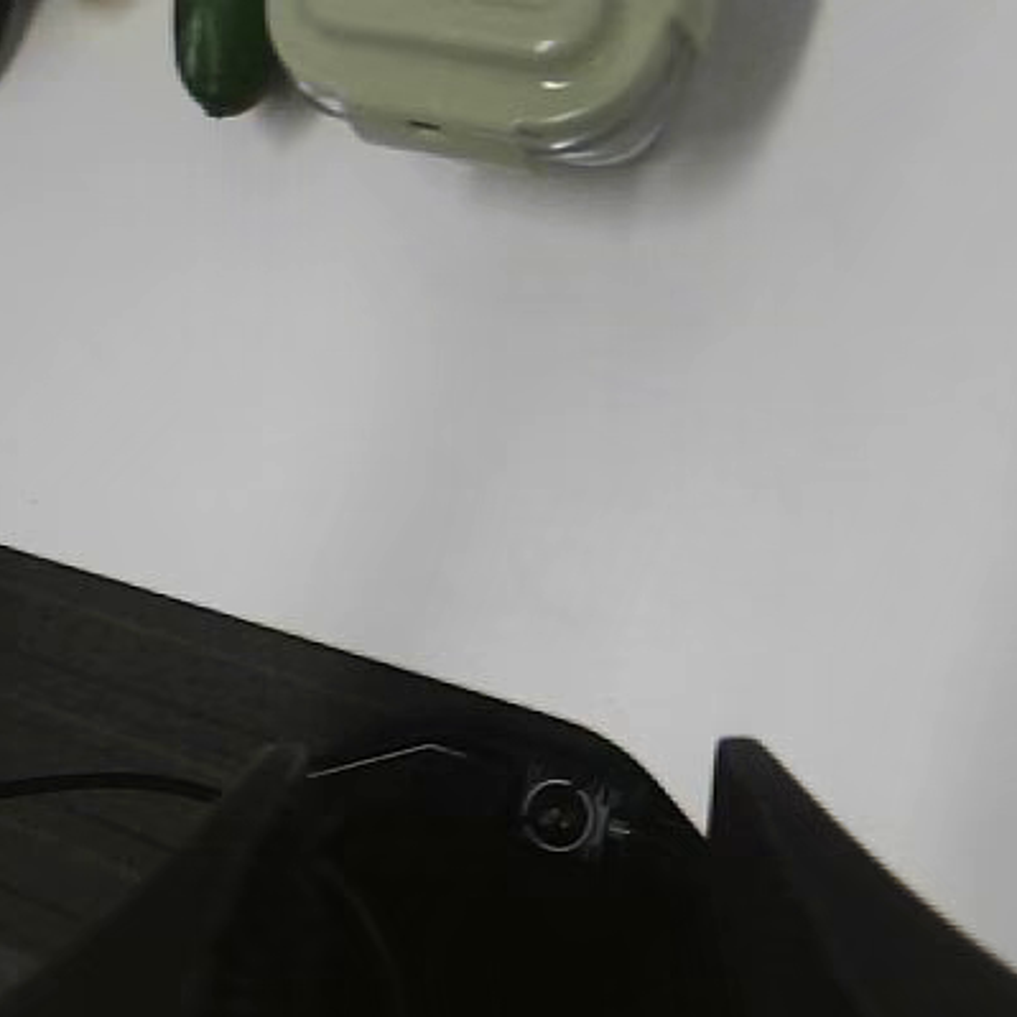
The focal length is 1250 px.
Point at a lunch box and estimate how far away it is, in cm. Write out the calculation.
Location: (485, 62)
Endpoints: (291, 84), (686, 84)
Apparent size = 686 − 291 = 395 px
True size ≈ 9.1 cm
Distance from the camera = focal length × true size / apparent size = 1250 × 9.1 / 395 = 28.8 cm
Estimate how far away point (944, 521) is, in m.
0.288
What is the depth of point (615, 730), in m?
0.311
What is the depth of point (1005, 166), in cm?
28.9
